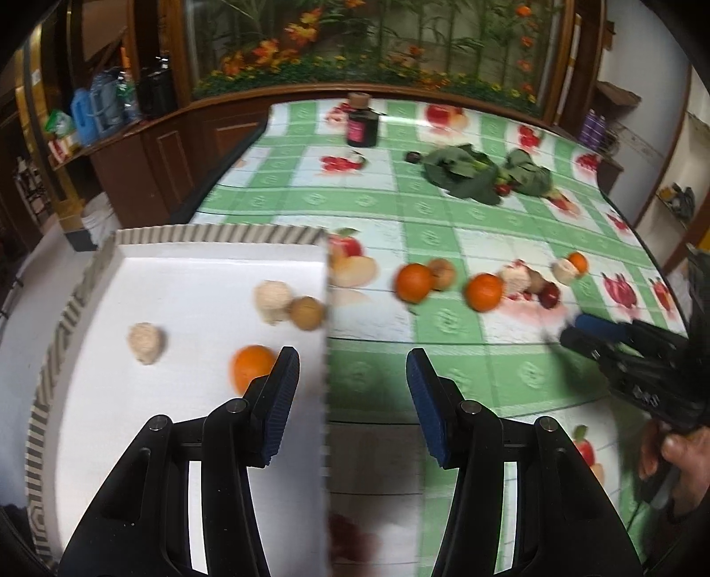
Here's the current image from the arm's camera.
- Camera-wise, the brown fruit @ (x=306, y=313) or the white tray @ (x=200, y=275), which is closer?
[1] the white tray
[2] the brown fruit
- 2
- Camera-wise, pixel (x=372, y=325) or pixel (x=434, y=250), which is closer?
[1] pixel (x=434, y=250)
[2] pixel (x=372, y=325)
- 2
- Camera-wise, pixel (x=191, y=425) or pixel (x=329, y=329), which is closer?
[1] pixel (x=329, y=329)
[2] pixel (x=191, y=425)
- 2
